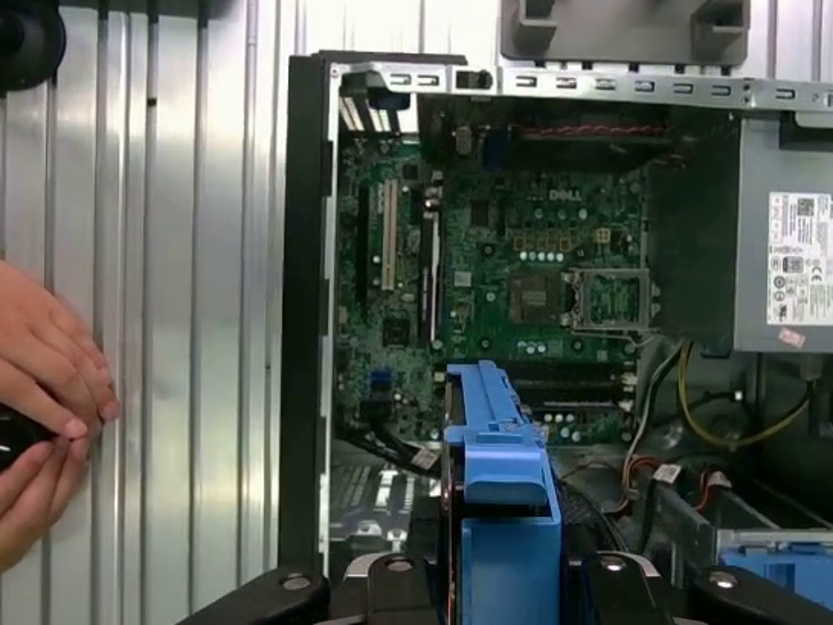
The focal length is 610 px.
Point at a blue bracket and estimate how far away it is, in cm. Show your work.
Pixel: (511, 548)
Opposite edges: (465, 508), (555, 500)
Size in the image = sqrt((555 - 465)**2 + (508 - 500)**2) = 90 px
Real size ~ 2.0 cm
Distance = focal length * real size / size in the image = 610 * 2.0 / 90 = 13.6 cm
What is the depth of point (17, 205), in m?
0.489
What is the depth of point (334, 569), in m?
0.344
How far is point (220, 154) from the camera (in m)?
0.496
